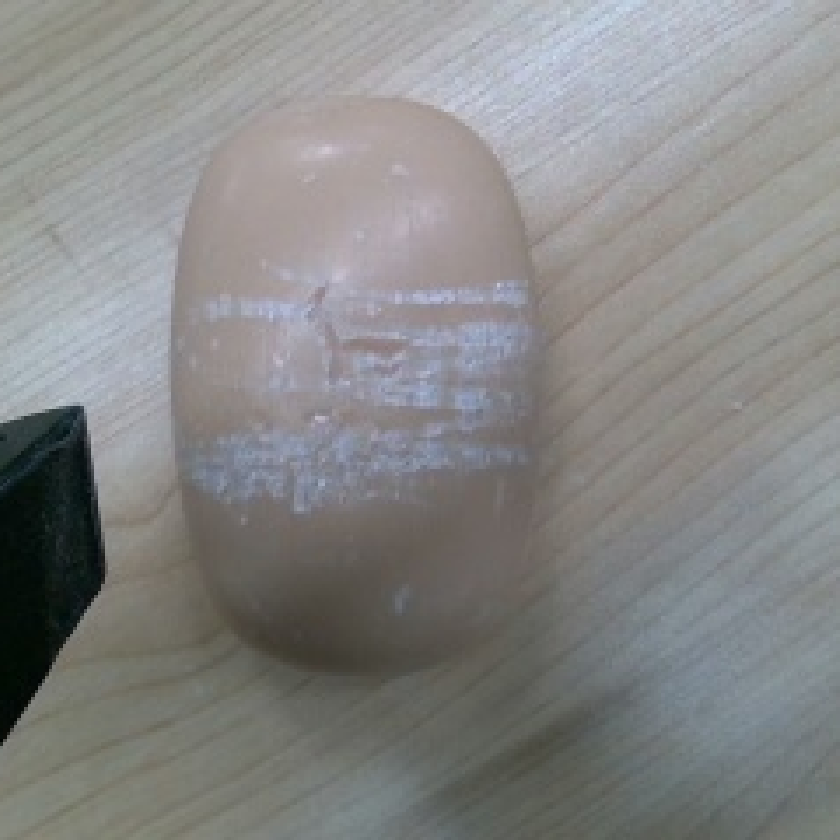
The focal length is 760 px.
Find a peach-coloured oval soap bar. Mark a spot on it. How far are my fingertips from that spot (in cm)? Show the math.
Where the fingertips would meet: pixel (460, 470), depth ~ 11.4 cm
Peach-coloured oval soap bar: pixel (355, 337), depth ~ 10.7 cm
Forward = object depth - fingertip depth = 10.7 - 11.4 = -0.7 cm
Right of the fingertips ~ -1.5 cm
Down from the fingertips ~ -1.9 cm
Distance = sqrt(forward**2 + right**2 + down**2) = sqrt((-0.7)**2 + (-1.5)**2 + (-1.9)**2) = 2.5 cm
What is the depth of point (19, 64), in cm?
13.3
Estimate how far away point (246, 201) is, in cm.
11.1
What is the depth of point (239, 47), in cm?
13.2
